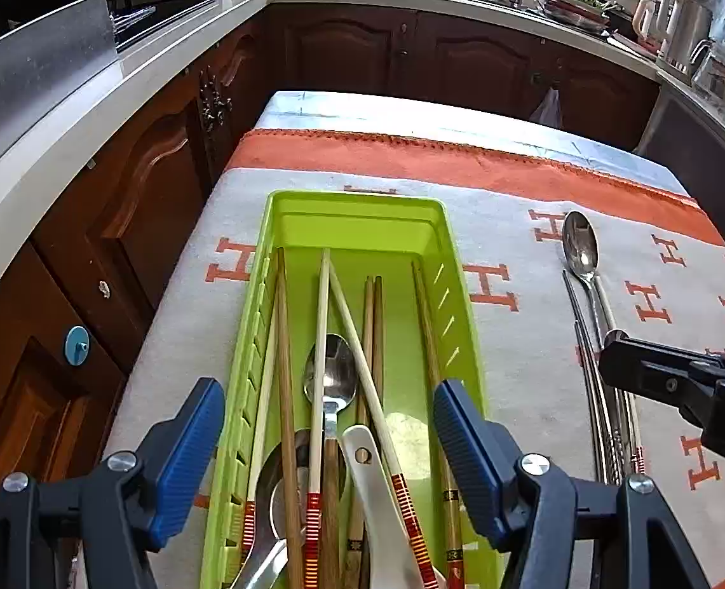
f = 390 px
Point (358, 505) — depth?
A: 29.5 cm
B: 16.9 cm
B

Point (75, 251) — depth?
A: 26.9 cm
B: 17.5 cm
C: 11.4 cm
A

Point (81, 416) — depth?
A: 56.0 cm
B: 28.6 cm
B

Point (317, 178) — depth?
A: 68.0 cm
B: 33.9 cm
B

Point (529, 494) — depth?
A: 7.0 cm
B: 13.2 cm
A

Point (215, 527) — depth?
A: 12.3 cm
B: 3.1 cm
C: 1.6 cm
D: 6.2 cm
A

